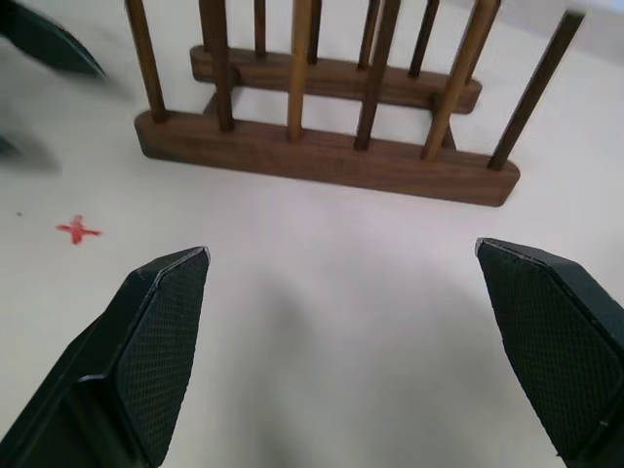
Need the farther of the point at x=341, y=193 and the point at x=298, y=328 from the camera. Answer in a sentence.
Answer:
The point at x=341, y=193 is further away.
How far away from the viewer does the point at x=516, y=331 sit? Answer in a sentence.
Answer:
The depth is 3.3 in.
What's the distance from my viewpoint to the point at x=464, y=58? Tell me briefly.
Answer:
Estimated at 6.9 in.
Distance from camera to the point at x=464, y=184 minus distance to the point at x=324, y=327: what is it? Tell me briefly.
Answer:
Something like 2.1 in.
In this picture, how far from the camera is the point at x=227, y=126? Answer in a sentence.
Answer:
It's 8.4 in away.
